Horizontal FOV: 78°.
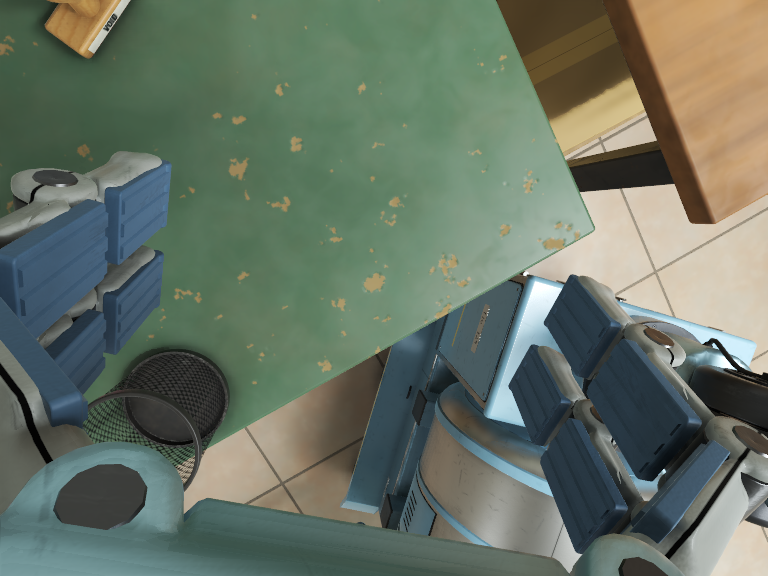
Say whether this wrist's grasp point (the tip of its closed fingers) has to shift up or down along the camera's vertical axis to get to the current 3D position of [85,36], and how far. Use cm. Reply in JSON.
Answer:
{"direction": "up", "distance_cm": 17.6}

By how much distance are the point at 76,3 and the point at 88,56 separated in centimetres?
3.7

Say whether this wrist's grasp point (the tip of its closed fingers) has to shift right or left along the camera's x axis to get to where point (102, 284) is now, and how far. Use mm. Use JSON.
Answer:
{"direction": "left", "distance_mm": 64}

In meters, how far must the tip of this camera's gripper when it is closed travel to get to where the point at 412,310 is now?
0.26

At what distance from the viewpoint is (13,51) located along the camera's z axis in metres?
0.34

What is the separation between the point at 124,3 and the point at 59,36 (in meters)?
0.05

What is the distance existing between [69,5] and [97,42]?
0.084 ft

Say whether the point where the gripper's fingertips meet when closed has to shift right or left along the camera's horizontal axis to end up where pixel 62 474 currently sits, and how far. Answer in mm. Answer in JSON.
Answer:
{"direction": "left", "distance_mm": 25}

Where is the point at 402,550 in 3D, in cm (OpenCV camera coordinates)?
(0.2, 3.0, 5.4)

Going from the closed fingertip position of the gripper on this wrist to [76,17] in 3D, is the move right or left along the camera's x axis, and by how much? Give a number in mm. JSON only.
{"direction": "left", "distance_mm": 206}

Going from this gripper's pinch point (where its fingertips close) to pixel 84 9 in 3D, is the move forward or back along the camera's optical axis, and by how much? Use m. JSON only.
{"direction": "forward", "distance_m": 0.170}

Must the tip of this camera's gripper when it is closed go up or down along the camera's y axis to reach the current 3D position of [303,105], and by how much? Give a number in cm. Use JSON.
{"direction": "up", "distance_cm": 14.3}

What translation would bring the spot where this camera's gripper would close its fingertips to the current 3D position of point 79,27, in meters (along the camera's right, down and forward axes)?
(-0.205, -0.181, 0.179)

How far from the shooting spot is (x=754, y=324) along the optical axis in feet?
4.69

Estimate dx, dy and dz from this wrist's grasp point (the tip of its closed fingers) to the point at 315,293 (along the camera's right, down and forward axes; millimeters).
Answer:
(-50, 5, 244)

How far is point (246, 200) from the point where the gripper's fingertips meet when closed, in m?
0.26

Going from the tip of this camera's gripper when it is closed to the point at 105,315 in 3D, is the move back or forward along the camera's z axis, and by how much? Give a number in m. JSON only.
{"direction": "back", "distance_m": 0.029}

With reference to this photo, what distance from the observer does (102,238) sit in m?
0.10

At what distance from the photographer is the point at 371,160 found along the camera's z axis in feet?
1.25

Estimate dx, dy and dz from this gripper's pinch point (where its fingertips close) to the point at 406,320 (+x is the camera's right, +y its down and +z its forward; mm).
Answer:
(26, 28, 257)
